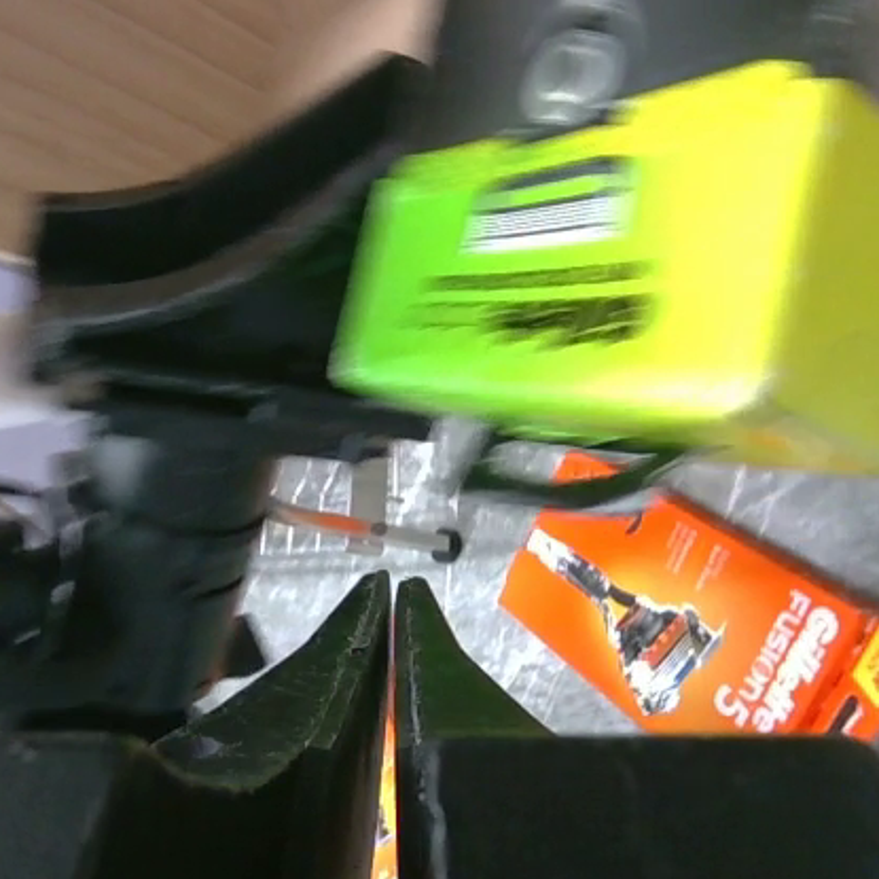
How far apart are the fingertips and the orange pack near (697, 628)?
266 millimetres.
